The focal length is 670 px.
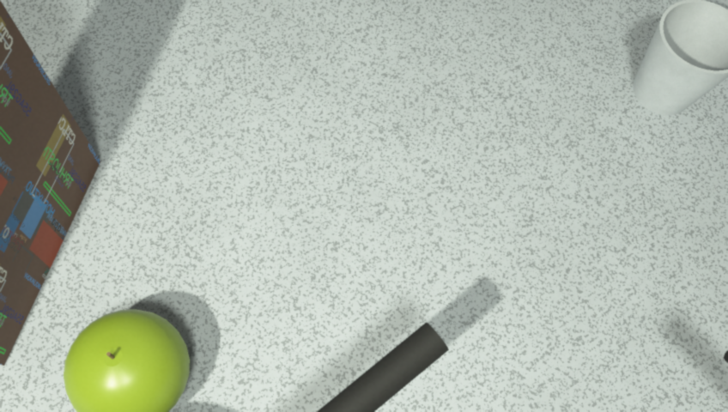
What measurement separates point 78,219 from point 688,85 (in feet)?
1.75

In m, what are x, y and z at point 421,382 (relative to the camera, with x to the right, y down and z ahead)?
(0.045, 0.136, 0.515)

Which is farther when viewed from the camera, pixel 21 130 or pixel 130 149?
pixel 130 149

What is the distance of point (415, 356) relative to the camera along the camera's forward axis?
400mm

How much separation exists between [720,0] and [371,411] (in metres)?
0.58

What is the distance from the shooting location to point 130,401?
0.43 metres

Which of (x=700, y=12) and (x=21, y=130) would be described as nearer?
(x=21, y=130)

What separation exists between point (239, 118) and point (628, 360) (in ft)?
1.27

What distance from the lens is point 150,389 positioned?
438 mm

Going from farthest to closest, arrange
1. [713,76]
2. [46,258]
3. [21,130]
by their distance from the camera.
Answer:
[713,76] → [46,258] → [21,130]

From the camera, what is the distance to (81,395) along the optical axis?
0.43m

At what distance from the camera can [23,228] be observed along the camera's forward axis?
483 mm

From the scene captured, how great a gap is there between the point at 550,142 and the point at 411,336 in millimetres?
286

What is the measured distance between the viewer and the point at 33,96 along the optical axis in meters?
0.46

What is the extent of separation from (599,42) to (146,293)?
49.0 centimetres

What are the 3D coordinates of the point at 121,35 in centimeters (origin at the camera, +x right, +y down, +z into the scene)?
(-23.2, -16.3, 63.7)

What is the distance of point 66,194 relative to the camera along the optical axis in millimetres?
533

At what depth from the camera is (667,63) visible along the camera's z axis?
1.879 ft

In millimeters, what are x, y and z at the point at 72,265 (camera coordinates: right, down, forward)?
(-235, 48, 538)

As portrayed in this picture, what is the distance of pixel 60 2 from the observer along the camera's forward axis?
0.65 meters

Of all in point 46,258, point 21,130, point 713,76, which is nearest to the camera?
point 21,130

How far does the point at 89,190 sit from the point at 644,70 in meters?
0.51

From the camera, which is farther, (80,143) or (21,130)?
(80,143)
